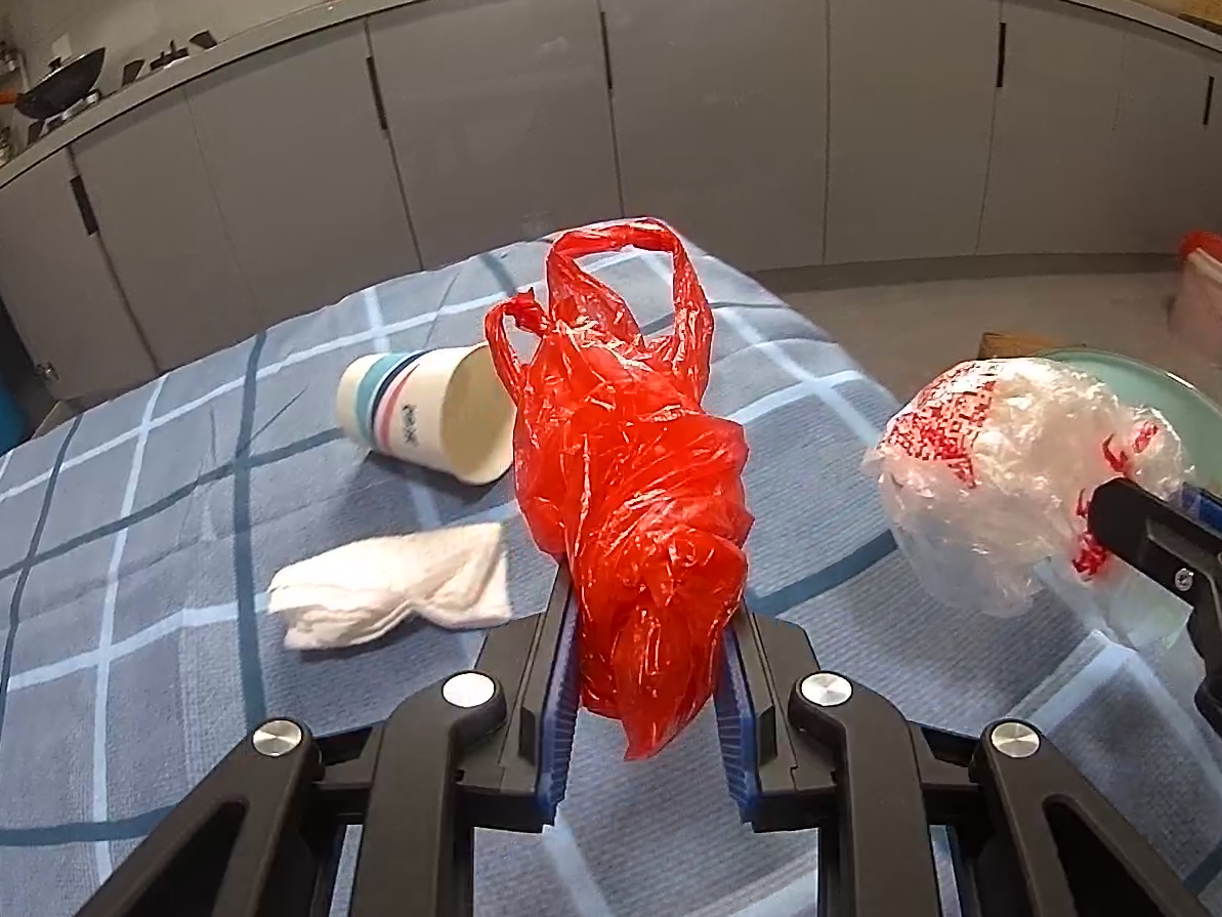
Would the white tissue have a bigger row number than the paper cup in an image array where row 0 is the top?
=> Yes.
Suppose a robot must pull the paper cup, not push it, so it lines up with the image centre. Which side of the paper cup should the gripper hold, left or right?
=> Right.
